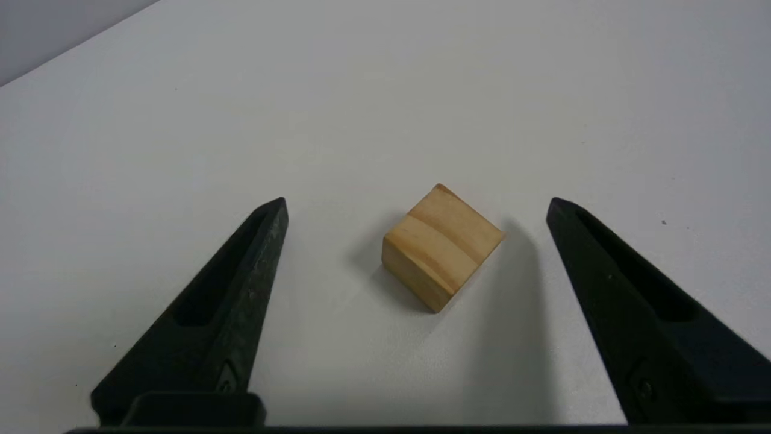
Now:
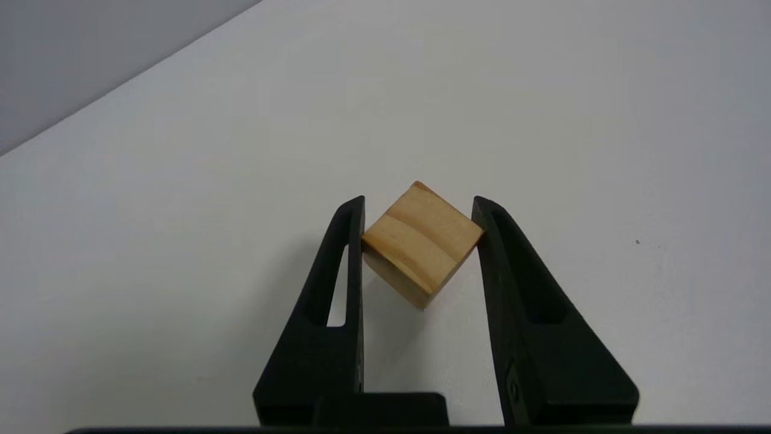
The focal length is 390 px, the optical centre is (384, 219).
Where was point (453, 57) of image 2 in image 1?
[458, 18]
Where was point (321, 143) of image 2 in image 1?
[309, 111]
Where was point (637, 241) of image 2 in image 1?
[665, 221]
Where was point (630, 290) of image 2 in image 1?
hidden
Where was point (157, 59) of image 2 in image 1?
[125, 18]
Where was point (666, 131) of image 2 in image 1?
[695, 100]
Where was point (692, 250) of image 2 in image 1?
[728, 231]
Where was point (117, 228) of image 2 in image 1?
[75, 204]
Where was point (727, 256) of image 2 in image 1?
[767, 238]
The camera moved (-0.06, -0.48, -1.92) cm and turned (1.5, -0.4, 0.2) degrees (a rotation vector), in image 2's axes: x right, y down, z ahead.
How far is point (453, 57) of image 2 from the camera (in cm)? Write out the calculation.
Match in image 1: (458, 18)
Lens distortion: small
Corrected for the turn = (458, 18) rotated by (-1.5, 0.4, -0.2) degrees = (459, 30)
Disparity in y = 30 - 57 = -27 px
Pixels from centre = 30 - 219 = -189 px
Depth = (focal length * move down - pixels from centre * move ahead) / disparity = (390 * (-0.48) - (-189) * (-1.92)) / (-27) = (-187.2 - 362.88) / (-27) = -550.08 / (-27) = 20.4 cm
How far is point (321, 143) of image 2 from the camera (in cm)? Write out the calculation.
Match in image 1: (309, 111)
Lens distortion: small
Corrected for the turn = (309, 111) rotated by (-1.5, 0.4, -0.2) degrees = (312, 122)
Disparity in y = 122 - 143 = -21 px
Pixels from centre = 122 - 219 = -97 px
Depth = (focal length * move down - pixels from centre * move ahead) / disparity = (390 * (-0.48) - (-97) * (-1.92)) / (-21) = (-187.2 - 186.24) / (-21) = -373.44 / (-21) = 17.8 cm
